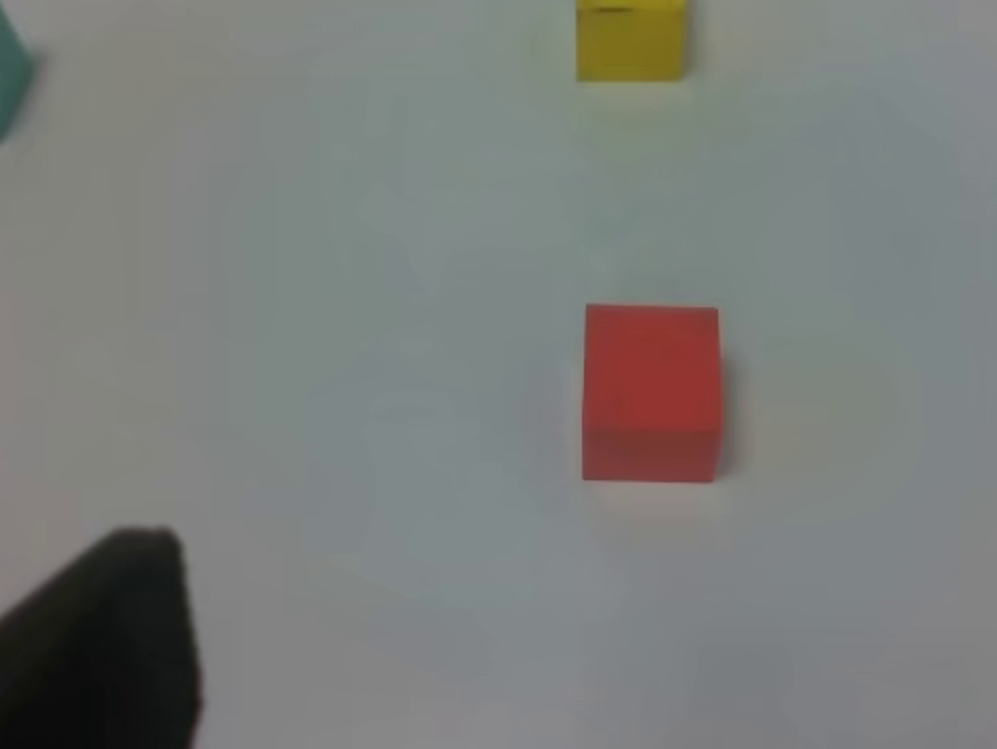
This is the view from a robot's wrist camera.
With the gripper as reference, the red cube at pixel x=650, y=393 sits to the right.
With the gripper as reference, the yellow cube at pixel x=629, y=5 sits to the right.
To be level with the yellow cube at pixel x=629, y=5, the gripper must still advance 35 centimeters.
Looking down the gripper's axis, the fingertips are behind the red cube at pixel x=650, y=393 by 21 centimeters.
